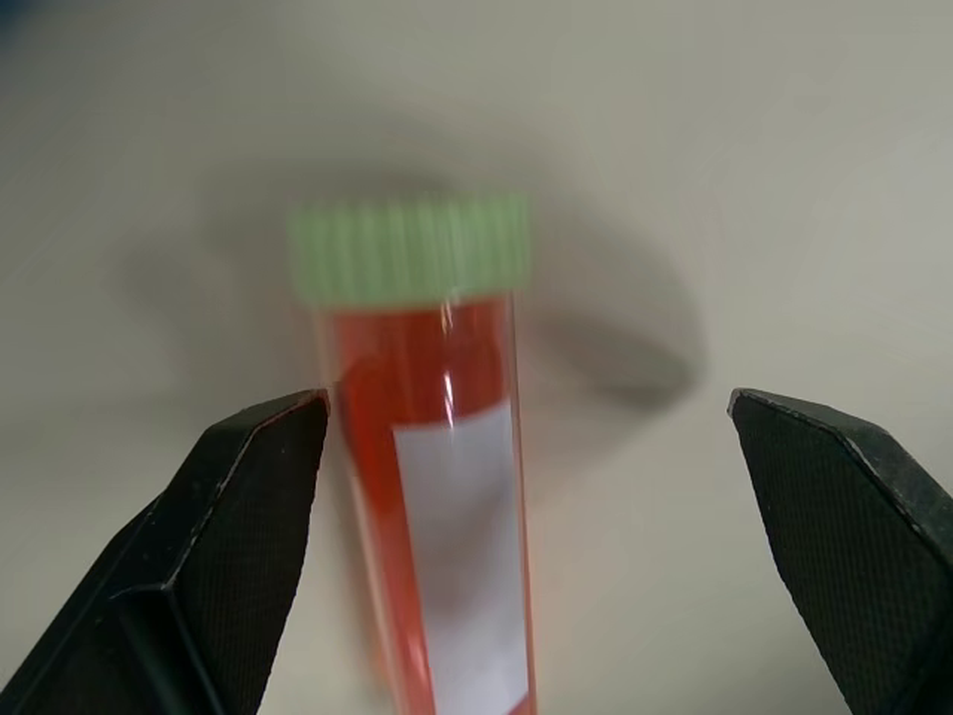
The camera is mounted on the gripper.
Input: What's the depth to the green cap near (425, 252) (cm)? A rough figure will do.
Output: 8 cm
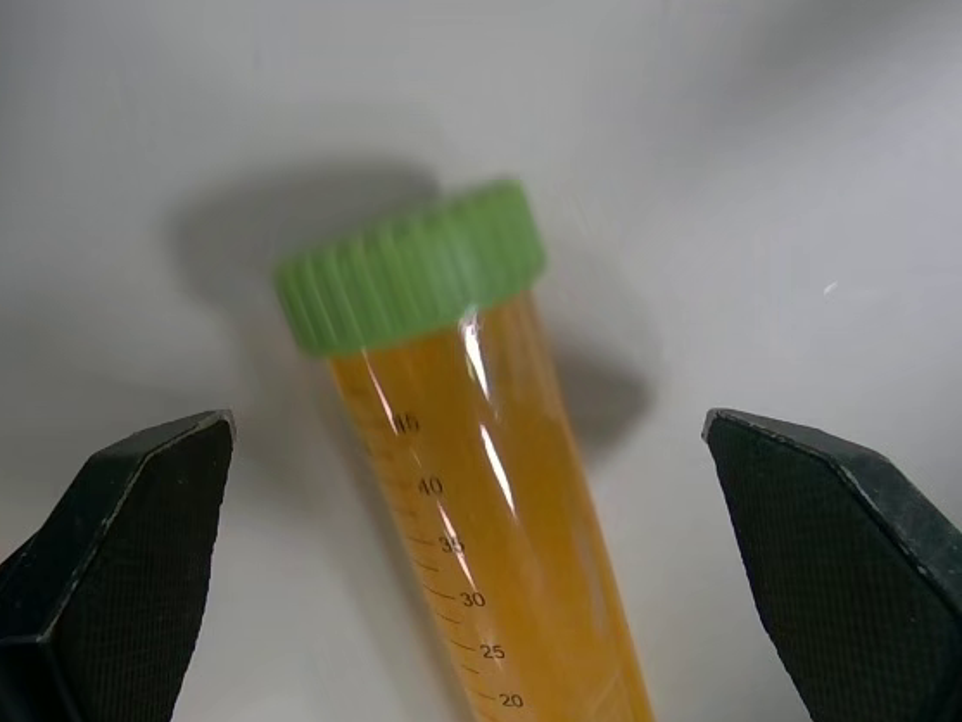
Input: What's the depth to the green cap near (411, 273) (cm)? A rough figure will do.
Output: 8 cm
